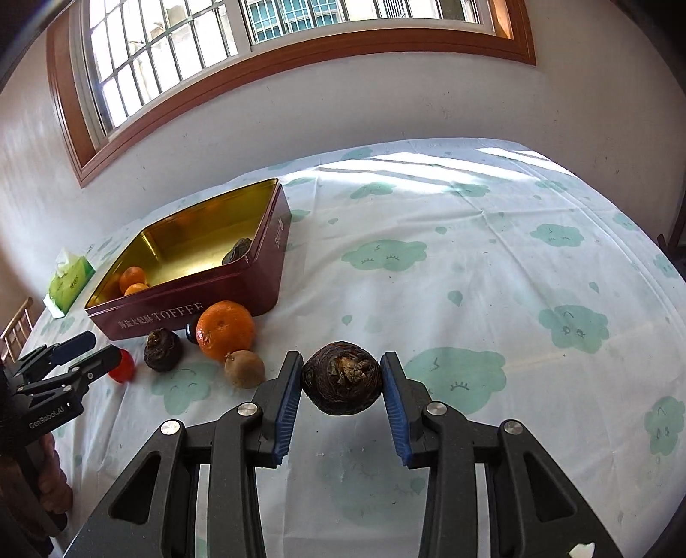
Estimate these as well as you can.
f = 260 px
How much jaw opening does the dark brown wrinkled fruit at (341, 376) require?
0.033 meters.
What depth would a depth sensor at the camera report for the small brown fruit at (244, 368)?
0.141 meters.
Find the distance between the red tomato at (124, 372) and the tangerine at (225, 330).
0.123 meters.
